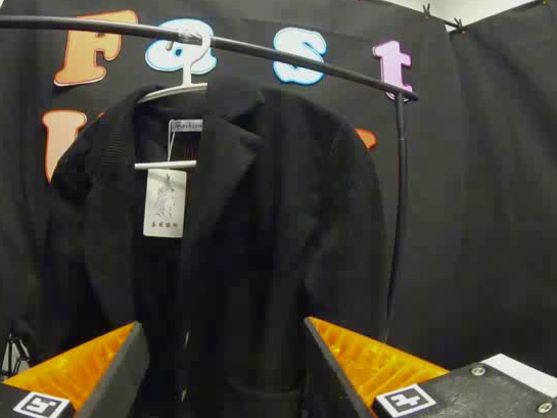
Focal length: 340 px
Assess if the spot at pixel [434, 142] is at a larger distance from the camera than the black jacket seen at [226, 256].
Yes
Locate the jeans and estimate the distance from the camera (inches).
Not in view
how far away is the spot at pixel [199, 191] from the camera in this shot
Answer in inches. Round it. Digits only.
12
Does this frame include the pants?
No
